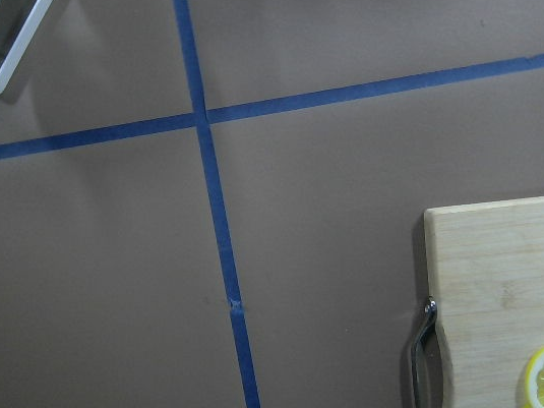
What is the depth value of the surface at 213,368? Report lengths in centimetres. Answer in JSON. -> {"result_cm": 33}
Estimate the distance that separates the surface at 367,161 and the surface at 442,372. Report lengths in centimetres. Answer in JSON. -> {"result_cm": 16}
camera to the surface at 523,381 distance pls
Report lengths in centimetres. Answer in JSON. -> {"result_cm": 33}
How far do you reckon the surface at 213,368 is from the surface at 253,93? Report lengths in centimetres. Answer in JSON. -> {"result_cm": 19}
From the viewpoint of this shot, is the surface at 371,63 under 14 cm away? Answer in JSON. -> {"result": false}
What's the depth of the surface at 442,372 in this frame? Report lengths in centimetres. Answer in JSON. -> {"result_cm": 34}
